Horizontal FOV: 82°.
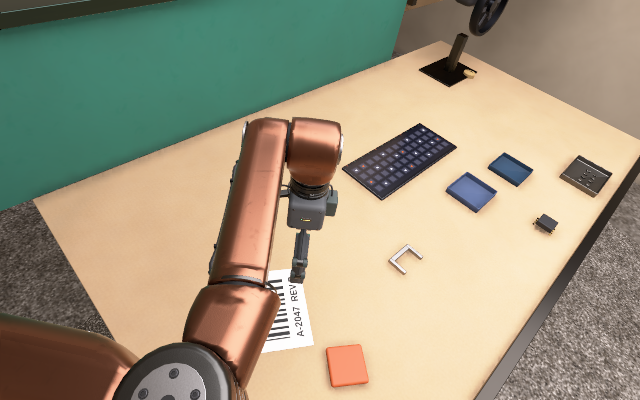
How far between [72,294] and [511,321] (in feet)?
5.619

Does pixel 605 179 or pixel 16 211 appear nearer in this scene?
pixel 605 179

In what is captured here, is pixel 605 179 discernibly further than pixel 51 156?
Yes

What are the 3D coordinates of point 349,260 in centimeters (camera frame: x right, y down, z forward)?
(7.9, 16.2, 98.7)

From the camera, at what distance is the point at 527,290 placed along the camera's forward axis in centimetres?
99.6

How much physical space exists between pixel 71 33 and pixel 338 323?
888 mm

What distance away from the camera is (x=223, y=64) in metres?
1.150

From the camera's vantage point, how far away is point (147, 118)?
1.080 metres

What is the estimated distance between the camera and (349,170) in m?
1.214

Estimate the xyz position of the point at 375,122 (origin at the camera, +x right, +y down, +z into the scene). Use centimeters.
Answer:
(21.6, -30.1, 143.6)

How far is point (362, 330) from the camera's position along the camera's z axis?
86.0 cm

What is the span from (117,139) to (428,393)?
40.64 inches

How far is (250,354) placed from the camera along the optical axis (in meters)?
0.349

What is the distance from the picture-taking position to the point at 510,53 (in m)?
2.937

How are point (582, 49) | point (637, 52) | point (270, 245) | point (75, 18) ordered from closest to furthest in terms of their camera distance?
1. point (270, 245)
2. point (75, 18)
3. point (637, 52)
4. point (582, 49)

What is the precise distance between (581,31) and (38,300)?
3.537 meters

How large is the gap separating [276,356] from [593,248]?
7.338 ft

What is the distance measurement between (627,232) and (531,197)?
1.658 meters

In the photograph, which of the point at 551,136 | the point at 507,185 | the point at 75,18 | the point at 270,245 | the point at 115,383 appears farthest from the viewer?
the point at 551,136

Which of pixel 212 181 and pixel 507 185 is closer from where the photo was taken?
pixel 212 181

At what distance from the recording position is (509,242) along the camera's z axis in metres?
1.105

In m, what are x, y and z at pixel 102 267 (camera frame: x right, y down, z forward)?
(-0.519, 0.161, 0.882)

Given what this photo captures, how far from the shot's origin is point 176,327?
0.809 meters
